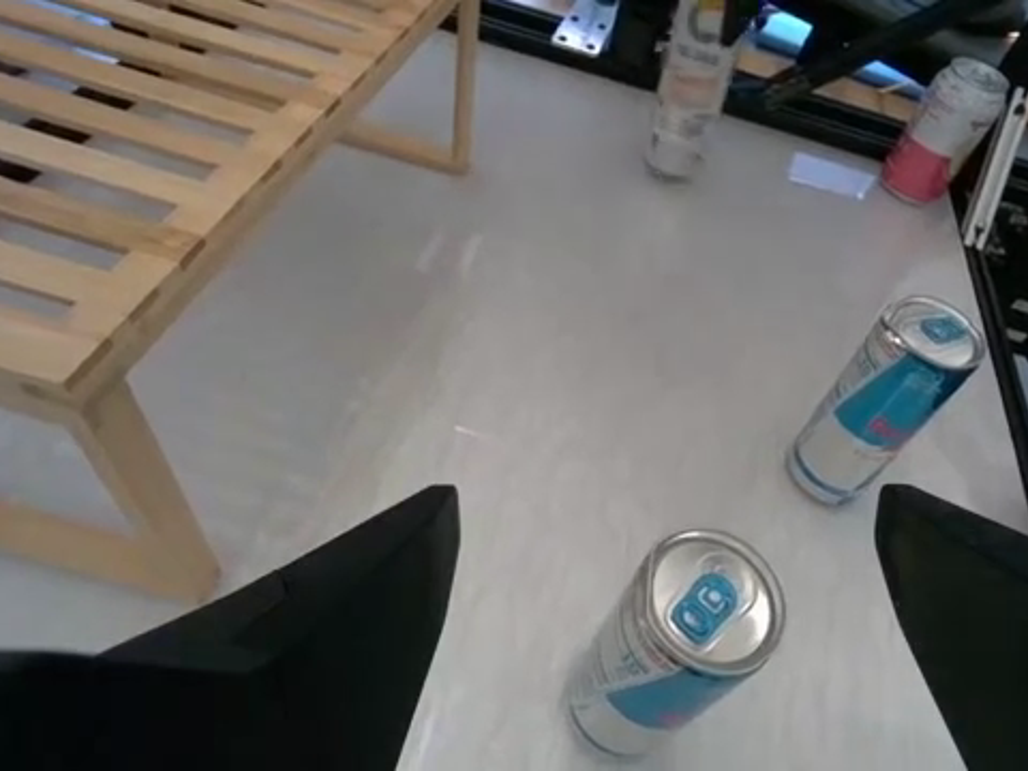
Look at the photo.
If the image centre were the origin and the x-axis pointed right, would the white can at <699, 65>'s x value be positive or negative?
(A) positive
(B) negative
=> (A)
Pick the item nearer the photo's left edge: the red can at <964, 95> or the white can at <699, 65>?
(A) the red can
(B) the white can
=> (B)
